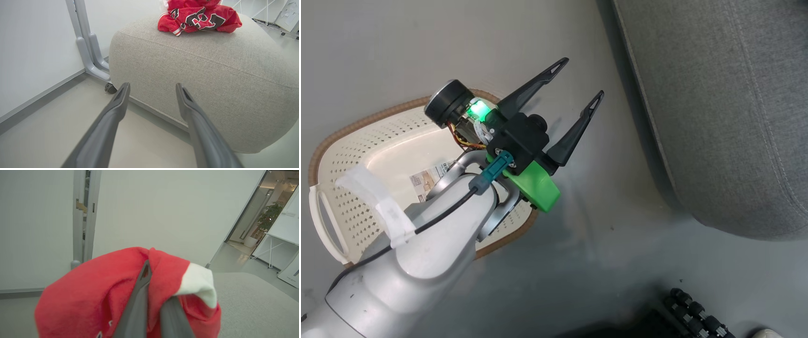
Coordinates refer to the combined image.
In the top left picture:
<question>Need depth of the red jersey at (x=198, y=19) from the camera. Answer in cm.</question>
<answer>25.8 cm</answer>
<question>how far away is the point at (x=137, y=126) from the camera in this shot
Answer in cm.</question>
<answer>44.6 cm</answer>
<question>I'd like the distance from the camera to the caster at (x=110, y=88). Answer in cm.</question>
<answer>53.0 cm</answer>
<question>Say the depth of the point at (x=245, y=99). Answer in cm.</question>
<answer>22.7 cm</answer>
